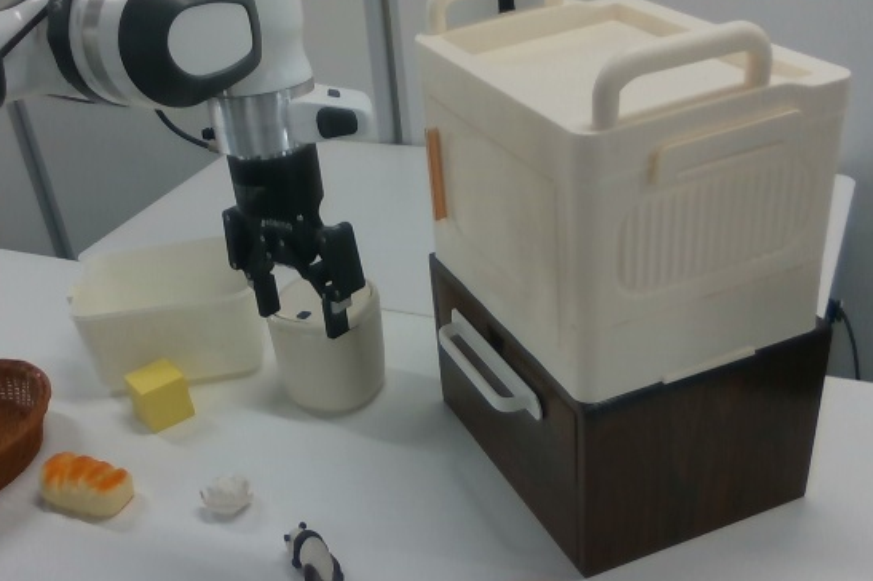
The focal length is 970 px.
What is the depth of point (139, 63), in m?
0.657
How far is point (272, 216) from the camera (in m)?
0.794
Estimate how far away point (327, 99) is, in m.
0.758
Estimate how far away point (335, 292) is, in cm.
80.8
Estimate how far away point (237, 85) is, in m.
0.738
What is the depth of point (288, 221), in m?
0.814
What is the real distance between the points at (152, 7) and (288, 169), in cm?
17.4
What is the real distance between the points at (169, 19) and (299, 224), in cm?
20.8
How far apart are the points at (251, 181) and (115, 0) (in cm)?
17.8
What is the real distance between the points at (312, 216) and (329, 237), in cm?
3.3
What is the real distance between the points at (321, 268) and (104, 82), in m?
0.233
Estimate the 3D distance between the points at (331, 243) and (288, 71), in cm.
13.8
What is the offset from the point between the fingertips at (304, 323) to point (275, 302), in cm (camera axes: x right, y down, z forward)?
-2.9, -2.1, 2.7
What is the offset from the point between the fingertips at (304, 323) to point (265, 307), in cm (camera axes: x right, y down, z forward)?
-3.7, -1.6, 1.9
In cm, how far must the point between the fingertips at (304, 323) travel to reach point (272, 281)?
5.3
